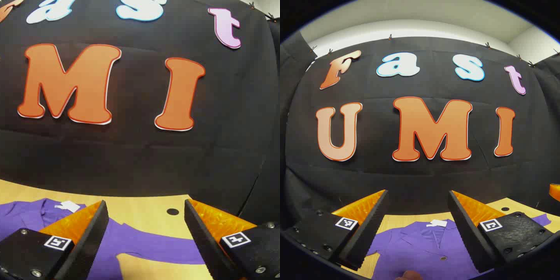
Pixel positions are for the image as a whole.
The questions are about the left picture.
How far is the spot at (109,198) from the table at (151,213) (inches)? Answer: 8.0 inches
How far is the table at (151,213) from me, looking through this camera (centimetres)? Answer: 58.0 centimetres
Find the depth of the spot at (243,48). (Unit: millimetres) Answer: 493 millimetres
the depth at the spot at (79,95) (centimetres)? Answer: 48.8 centimetres
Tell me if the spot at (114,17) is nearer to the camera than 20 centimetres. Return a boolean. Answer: false
